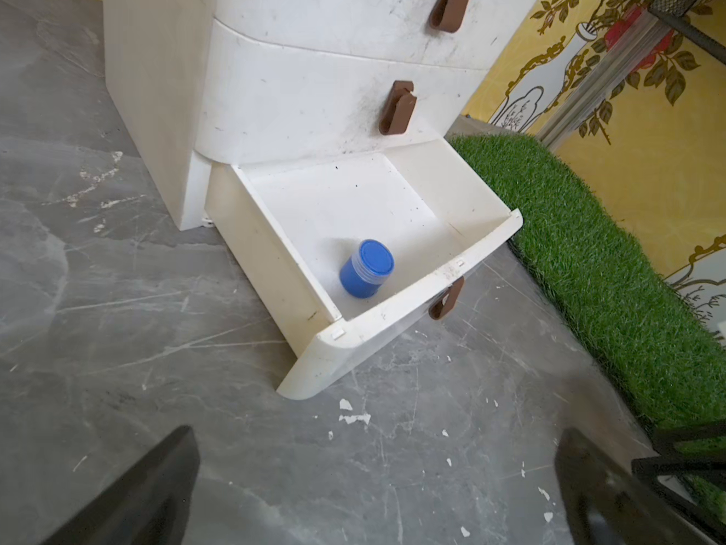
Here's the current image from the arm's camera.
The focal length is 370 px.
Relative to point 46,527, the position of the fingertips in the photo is higher.
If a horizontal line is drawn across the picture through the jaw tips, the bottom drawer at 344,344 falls above it.
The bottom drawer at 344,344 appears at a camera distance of 18.7cm.
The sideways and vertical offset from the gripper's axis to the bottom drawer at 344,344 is 1.4cm left and 4.1cm down.
